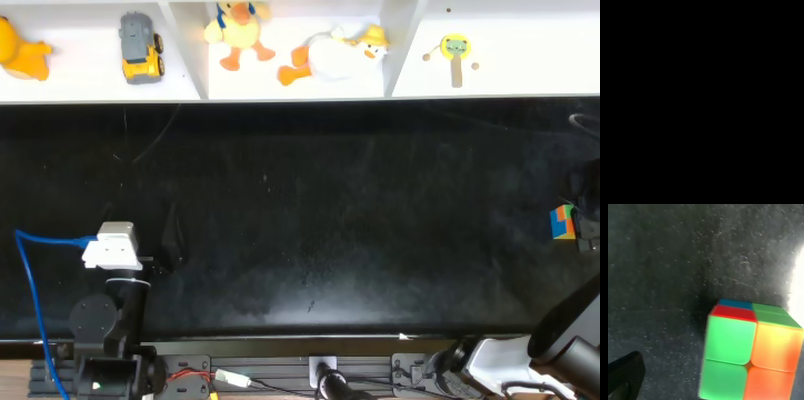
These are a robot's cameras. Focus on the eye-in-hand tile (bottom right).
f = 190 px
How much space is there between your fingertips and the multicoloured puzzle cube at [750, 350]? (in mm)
The straight-line distance between the gripper tips and the multicoloured puzzle cube at [750, 350] is 10 mm.
